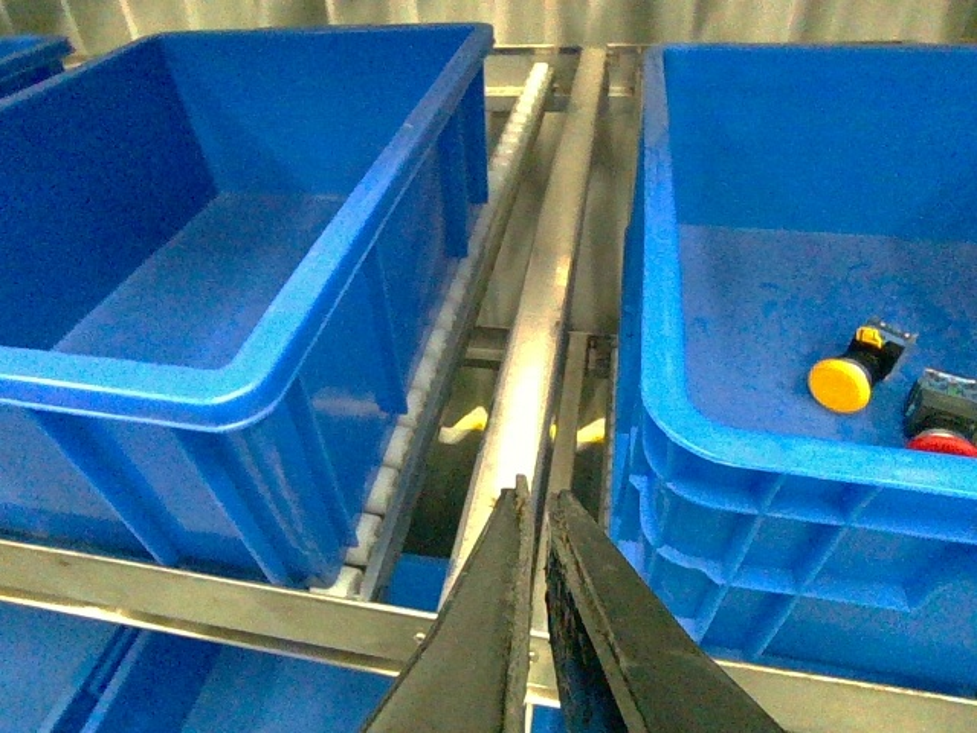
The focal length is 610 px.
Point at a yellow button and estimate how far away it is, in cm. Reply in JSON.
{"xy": [840, 385], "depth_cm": 39.9}
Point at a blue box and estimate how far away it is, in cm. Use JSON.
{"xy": [232, 248], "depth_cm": 62.6}
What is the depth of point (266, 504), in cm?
27.0
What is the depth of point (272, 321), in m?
0.232
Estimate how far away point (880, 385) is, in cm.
42.5
